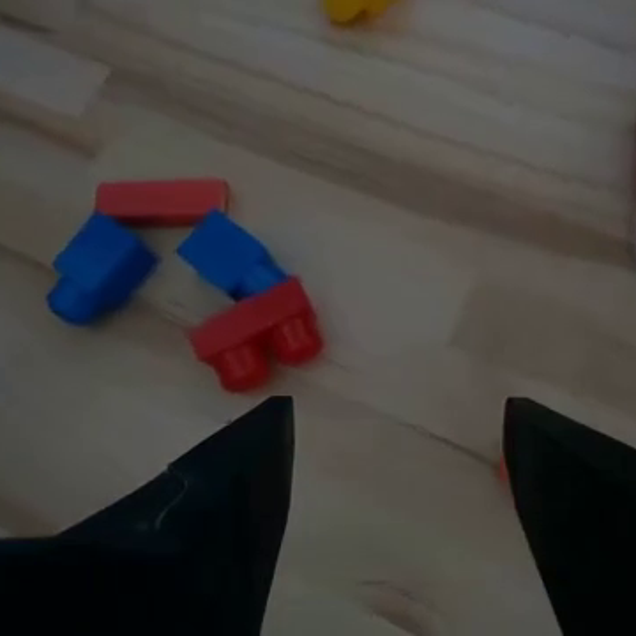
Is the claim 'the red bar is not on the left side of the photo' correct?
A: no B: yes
A
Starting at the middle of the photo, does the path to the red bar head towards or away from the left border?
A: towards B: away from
A
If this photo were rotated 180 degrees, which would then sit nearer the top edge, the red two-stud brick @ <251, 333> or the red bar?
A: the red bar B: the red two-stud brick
B
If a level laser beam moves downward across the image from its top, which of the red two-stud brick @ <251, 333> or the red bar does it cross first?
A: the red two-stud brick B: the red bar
B
